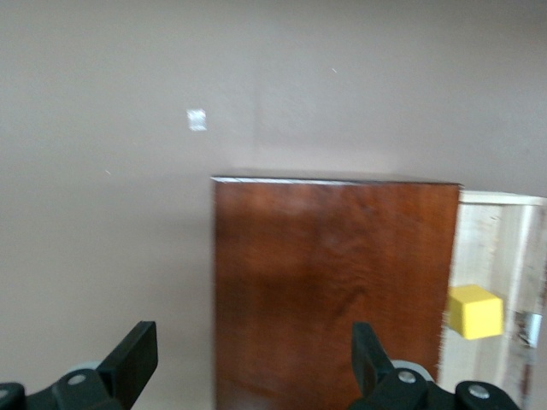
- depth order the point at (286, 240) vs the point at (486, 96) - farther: the point at (486, 96)
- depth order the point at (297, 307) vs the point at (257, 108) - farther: the point at (257, 108)
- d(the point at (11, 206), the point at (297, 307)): 49.8 centimetres
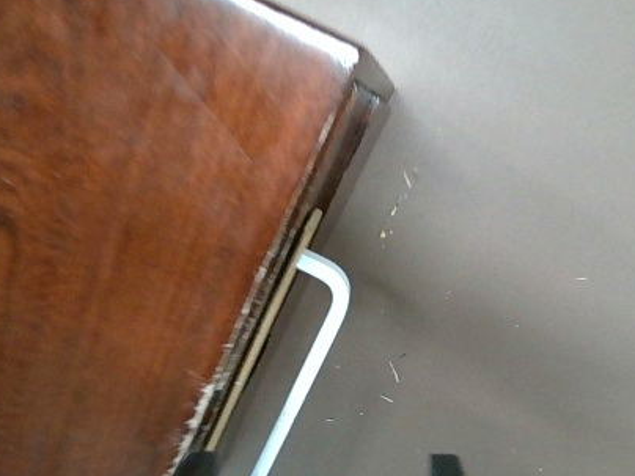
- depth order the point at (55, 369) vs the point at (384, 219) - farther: the point at (384, 219)
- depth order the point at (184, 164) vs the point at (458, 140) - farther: the point at (458, 140)
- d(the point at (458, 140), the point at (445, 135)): 0.9 centimetres
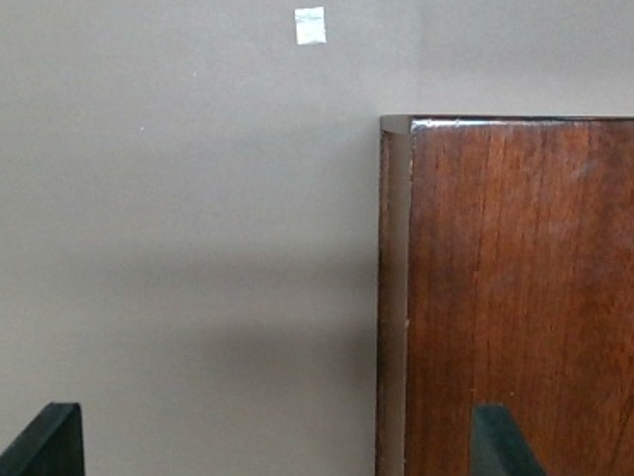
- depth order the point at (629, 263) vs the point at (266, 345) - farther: the point at (266, 345)
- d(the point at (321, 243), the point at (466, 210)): 23.0 centimetres
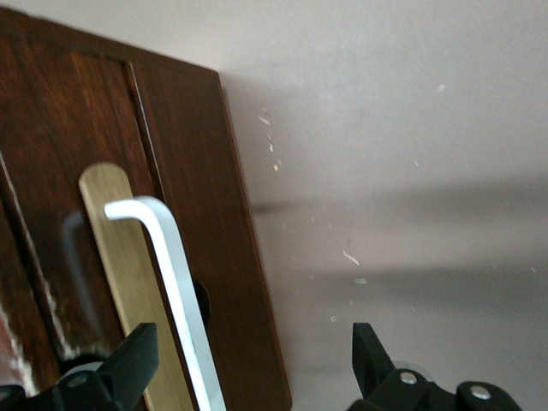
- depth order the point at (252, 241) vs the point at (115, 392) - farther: the point at (252, 241)
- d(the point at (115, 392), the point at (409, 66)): 26.4 centimetres
